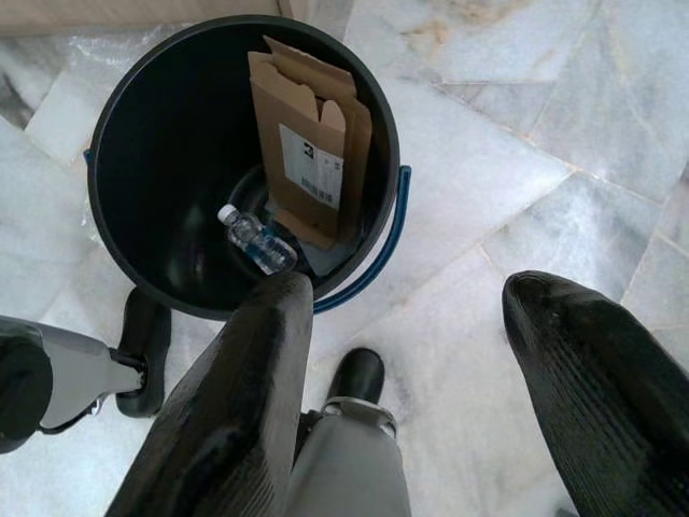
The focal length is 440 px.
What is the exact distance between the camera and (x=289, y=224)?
666 mm

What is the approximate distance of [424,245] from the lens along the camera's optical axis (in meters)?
0.67

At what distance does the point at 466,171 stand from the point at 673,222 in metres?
0.32

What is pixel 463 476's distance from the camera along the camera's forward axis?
627mm

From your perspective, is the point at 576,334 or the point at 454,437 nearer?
the point at 576,334

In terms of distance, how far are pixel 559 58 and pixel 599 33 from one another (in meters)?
0.07

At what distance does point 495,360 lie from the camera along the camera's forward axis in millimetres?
642

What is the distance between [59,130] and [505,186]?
2.416 feet

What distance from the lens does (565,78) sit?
68.1cm

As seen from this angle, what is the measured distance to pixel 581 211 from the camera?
662 millimetres

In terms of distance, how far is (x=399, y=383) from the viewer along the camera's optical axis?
0.65 metres

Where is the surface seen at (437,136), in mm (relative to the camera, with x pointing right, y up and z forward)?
(150, 185, 683)

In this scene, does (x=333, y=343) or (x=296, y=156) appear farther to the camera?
(x=333, y=343)

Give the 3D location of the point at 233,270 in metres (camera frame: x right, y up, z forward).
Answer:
(-0.161, -0.026, 0.639)

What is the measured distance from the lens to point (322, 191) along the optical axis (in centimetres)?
54.5

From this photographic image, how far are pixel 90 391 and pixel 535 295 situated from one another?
0.51 m

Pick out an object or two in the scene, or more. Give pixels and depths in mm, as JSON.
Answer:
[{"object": "small plastic bottle", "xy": [258, 239], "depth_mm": 644}]
